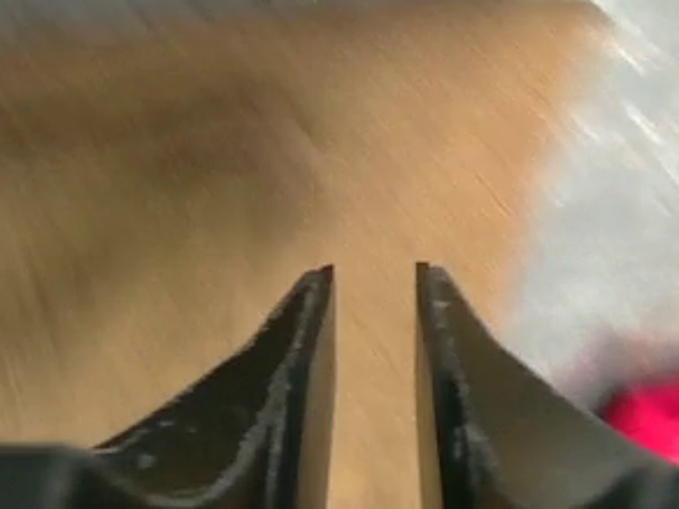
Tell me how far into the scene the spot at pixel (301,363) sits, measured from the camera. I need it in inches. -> around 4.1 in
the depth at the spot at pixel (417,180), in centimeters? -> around 18.3 cm
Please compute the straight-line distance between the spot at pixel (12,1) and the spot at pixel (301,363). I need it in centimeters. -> around 6.7 cm
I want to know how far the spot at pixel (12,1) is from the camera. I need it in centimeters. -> around 12.7 cm
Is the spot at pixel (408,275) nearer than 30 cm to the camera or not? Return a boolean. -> true
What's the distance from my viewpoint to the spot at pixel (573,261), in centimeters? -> around 25.9 cm
